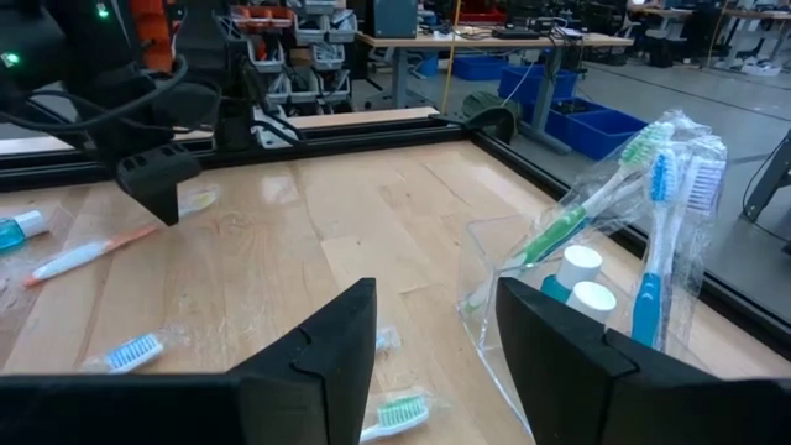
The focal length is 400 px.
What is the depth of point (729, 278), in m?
1.779
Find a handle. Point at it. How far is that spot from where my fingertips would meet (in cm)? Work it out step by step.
Where the fingertips would meet: pixel (436, 292), depth ≈ 10.9 cm
Handle: pixel (572, 221), depth ≈ 25.9 cm
Ahead = object depth − fingertip depth = 25.9 − 10.9 = 15.0 cm
Right of the fingertips ≈ 10.3 cm
Down from the fingertips ≈ -2.0 cm
Total distance = √(ahead² + right² + down²) = √(15.0² + 10.3² + (-2.0)²) = 18.3 cm
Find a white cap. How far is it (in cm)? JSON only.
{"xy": [591, 298], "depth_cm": 21.3}
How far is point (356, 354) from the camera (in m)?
0.077
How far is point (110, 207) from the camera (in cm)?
44.4
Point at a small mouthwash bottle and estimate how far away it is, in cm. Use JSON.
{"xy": [20, 228], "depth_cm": 37.6}
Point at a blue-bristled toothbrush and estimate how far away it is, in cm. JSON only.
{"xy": [663, 184], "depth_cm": 21.2}
